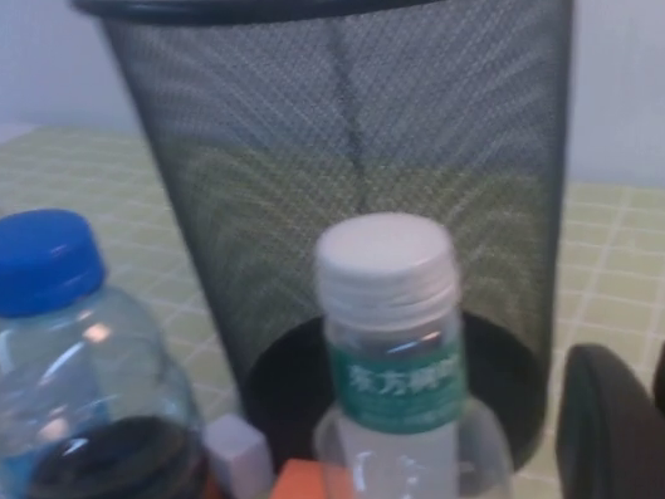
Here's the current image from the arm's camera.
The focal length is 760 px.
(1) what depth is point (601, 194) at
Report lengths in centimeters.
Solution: Somewhere near 71 centimeters.
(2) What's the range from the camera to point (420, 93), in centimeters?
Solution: About 28 centimeters.
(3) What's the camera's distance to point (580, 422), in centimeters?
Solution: Approximately 9 centimeters.
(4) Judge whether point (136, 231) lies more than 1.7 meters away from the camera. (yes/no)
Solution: No.
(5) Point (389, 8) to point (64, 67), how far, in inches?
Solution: Estimated: 32 inches.
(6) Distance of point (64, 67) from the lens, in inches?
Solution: Maybe 38 inches.
